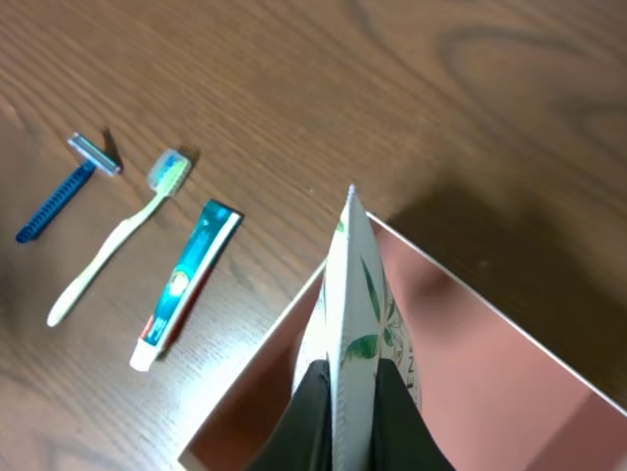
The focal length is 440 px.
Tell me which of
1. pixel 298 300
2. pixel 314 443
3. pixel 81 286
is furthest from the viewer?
pixel 81 286

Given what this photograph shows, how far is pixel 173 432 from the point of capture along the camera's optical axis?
36.7 centimetres

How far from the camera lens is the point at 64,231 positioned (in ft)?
1.328

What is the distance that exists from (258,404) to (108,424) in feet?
0.471

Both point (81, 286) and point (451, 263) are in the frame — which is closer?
point (451, 263)

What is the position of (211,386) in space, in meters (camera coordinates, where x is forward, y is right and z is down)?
(0.361, -0.082, 0.122)

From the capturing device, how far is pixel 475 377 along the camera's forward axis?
30.8 centimetres

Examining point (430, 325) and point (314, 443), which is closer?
point (314, 443)

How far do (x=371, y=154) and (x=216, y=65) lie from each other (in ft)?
0.509

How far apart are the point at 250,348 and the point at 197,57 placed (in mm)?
248

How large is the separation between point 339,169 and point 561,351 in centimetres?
21.0

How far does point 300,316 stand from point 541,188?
0.195 m

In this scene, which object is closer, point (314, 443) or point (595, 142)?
point (314, 443)

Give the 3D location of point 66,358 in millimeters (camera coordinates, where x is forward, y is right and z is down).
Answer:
(397, -213, 107)

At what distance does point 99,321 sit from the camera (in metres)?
0.390

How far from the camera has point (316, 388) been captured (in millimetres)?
82

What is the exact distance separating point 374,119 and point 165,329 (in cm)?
23.2

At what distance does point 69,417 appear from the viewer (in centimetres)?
39.3

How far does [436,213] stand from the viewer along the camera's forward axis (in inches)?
12.67

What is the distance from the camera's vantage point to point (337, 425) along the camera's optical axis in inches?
2.81

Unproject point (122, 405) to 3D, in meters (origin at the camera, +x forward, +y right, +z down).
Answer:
(0.380, -0.160, 0.143)

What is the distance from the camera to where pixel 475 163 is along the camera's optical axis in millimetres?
316

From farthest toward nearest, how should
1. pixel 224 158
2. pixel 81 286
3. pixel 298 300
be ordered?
pixel 81 286, pixel 224 158, pixel 298 300
